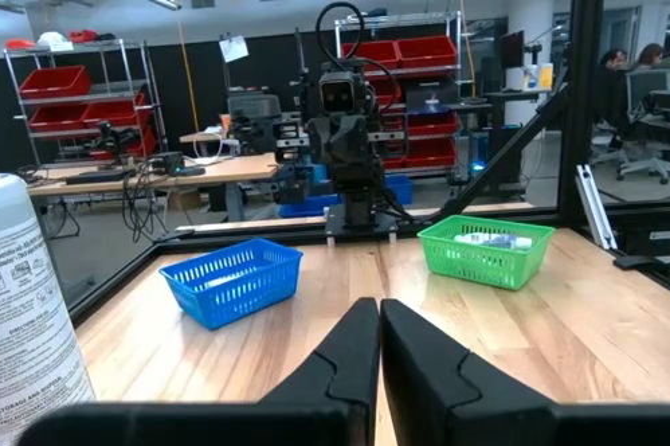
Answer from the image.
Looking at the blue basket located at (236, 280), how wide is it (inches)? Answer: 6.0
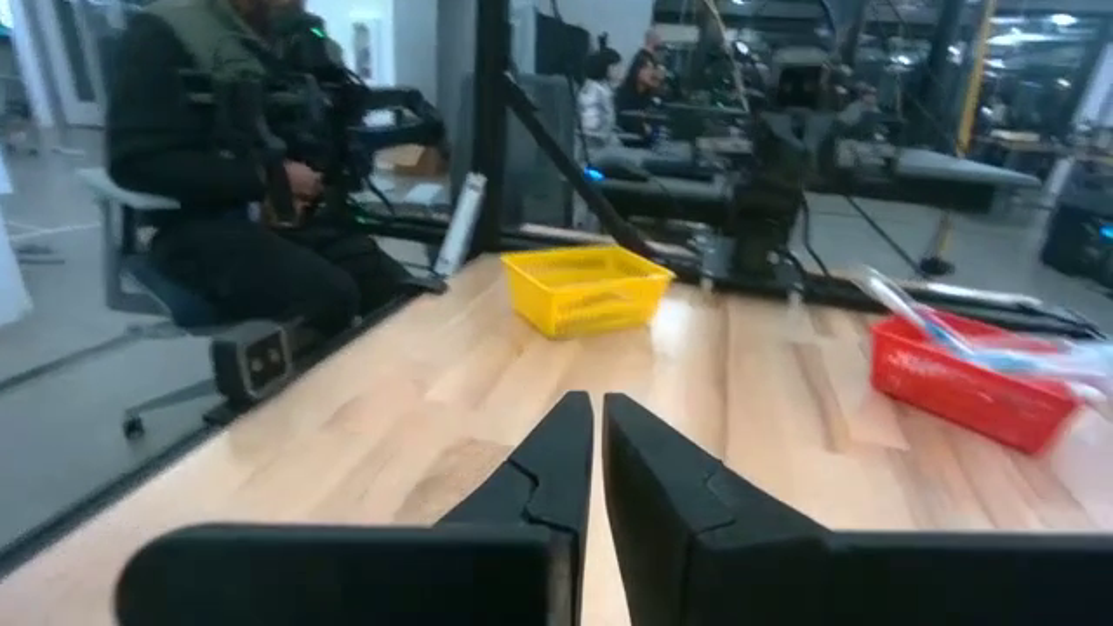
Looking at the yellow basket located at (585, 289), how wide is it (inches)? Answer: 6.4
